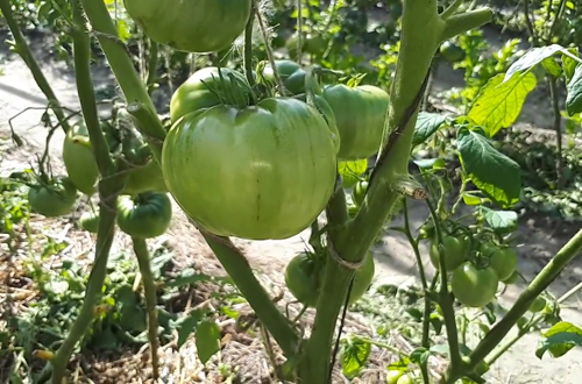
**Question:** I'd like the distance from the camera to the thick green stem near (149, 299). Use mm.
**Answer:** Approximately 1249 mm.

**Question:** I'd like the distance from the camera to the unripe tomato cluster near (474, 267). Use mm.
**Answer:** Approximately 1034 mm.

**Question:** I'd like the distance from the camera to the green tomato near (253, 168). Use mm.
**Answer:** Approximately 634 mm.

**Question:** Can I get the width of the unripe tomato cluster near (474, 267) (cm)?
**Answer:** Approximately 9.0 cm.

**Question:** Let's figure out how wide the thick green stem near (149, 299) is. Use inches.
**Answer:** Approximately 0.5 in.

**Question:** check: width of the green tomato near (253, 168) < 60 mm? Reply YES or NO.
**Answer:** NO.

